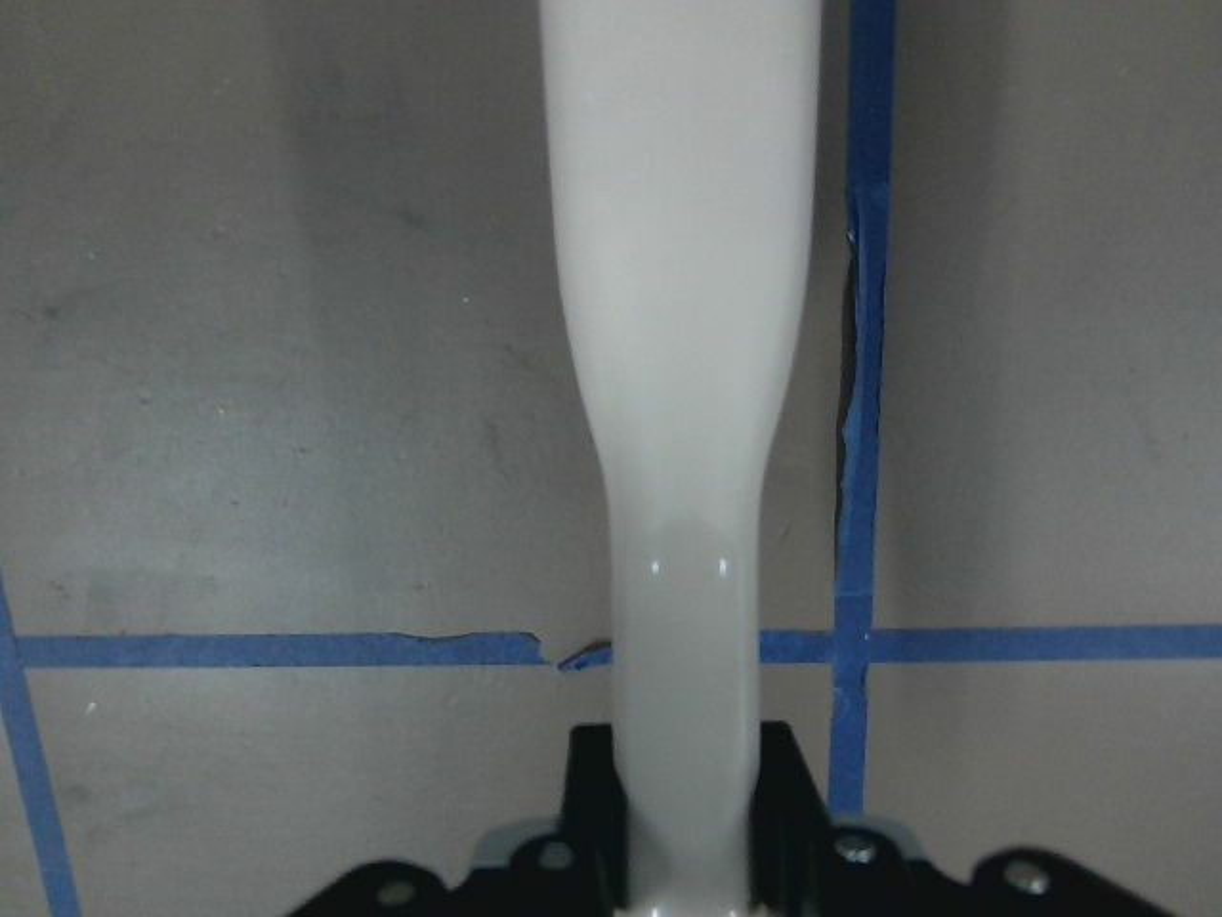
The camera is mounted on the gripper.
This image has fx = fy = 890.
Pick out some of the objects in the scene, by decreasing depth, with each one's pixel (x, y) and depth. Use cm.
- blue tape: [16, 702], 25.4 cm
- blue tape: [484, 648], 24.2 cm
- blue tape: [776, 646], 23.7 cm
- blue tape: [1171, 642], 23.2 cm
- blue tape: [867, 104], 19.9 cm

